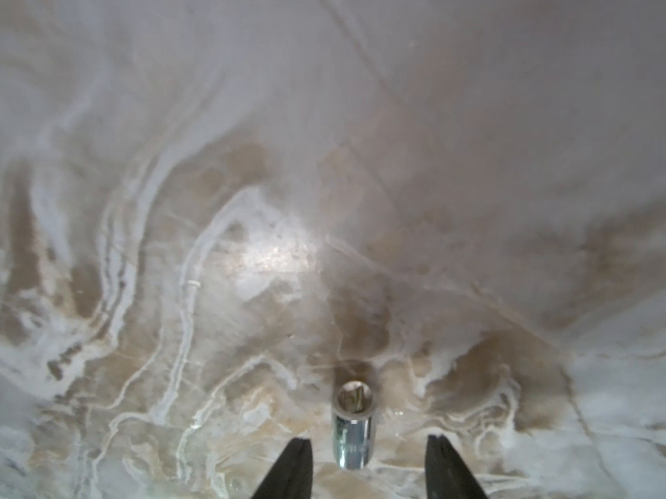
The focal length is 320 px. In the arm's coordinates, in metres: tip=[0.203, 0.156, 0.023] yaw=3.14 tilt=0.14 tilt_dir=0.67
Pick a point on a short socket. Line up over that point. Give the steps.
Short socket: at (353, 399)
Going straight down, the gripper lands at: (373, 445)
Offset right in the picture ≈ -0.006 m
Offset up in the picture ≈ 0.013 m
Picture right, in the arm's axes = (cos(yaw), sin(yaw)) = (cos(3.14), sin(3.14)) = (-1.000, 0.002)
Picture up, in the arm's axes = (-sin(yaw), cos(yaw)) = (-0.002, -1.000)
Move = offset right × picture right + offset up × picture up = -0.006 × (-1.000, 0.002) + 0.013 × (-0.002, -1.000) = (0.006, -0.013) m
Goal = tip + move = (0.203, 0.156) + (0.006, -0.013) = (0.209, 0.143) m
Distance to move = √(0.006² + (-0.013)²) = 0.014 m
Lined up to begin with (within 0.02 m)? 0.014 < 0.02, so yes
